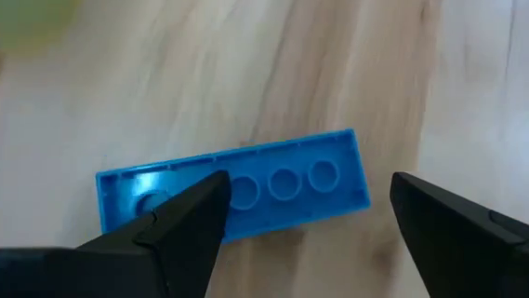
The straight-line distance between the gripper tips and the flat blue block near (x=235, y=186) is 0.029 metres.
